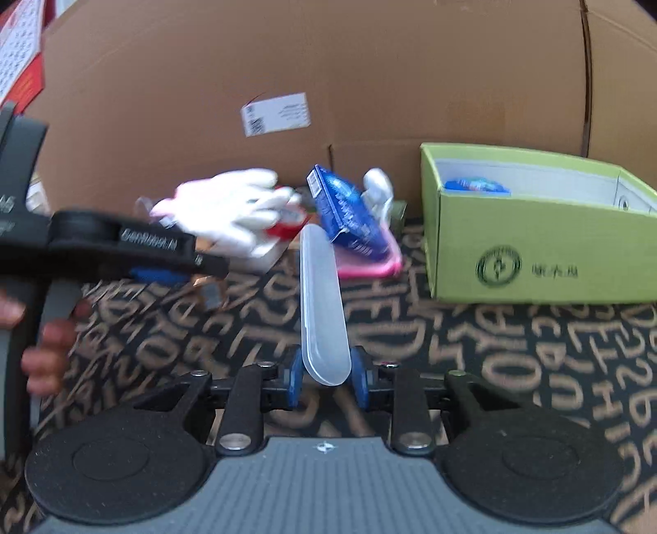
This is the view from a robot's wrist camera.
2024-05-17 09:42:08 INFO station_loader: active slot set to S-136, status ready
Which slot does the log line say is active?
S-136
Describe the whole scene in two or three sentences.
A black and grey gripper at the bottom holds a clear, rounded strip above a dark cloth printed with tan letters and numbers. Behind it are white gloves, a blue packet, a pink item and a light green open box, all in front of a brown cardboard wall. On the left, a hand holds another black device.
How much depth separates the green open box at column 538, row 242 from the spot at column 370, row 267? In inches, please. Digits only.
3.1
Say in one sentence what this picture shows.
A gripper holds a long, translucent, rounded plastic piece upright over a patterned cloth, with an open box and a pile of small items behind it.
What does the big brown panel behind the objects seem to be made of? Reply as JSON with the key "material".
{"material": "cardboard"}
does the camera sit more than 20 inches from the spot at column 286, row 224
Answer yes or no.
no
